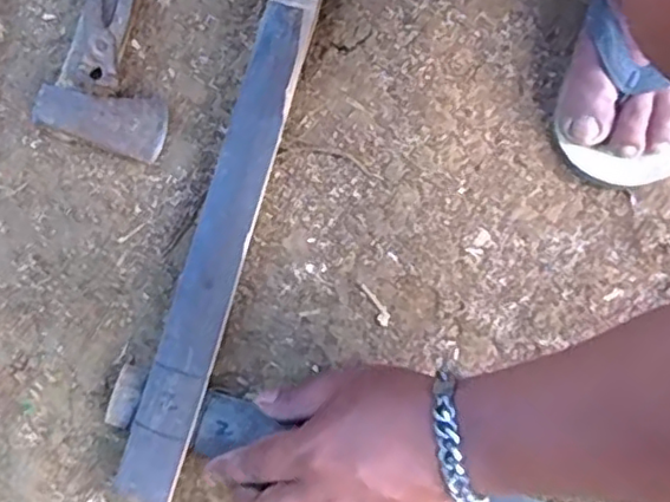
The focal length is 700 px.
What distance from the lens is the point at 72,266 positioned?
456mm

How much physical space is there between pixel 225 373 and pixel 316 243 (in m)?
0.105

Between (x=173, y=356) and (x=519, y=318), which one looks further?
(x=519, y=318)

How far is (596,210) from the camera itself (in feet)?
1.666

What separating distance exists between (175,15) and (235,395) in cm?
27.2

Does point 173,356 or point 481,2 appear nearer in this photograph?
point 173,356

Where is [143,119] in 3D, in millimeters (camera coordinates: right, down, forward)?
(-133, -91, 465)

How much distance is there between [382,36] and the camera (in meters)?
0.507

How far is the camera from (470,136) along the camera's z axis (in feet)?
1.654

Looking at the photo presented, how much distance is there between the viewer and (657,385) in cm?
29.9

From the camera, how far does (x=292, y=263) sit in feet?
1.552

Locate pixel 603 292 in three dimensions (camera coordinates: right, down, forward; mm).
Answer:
(177, 26, 502)

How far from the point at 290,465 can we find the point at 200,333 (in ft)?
0.320

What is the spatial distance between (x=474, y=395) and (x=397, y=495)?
0.067 meters

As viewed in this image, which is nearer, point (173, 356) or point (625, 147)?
point (173, 356)

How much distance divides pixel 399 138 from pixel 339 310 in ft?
0.418

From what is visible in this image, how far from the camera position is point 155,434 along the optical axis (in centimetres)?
42.7

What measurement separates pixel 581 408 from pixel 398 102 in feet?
0.825

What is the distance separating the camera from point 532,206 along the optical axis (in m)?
0.501

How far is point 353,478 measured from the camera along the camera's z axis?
0.388 meters

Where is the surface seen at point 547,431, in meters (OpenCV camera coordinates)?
(0.092, 0.079, 0.336)
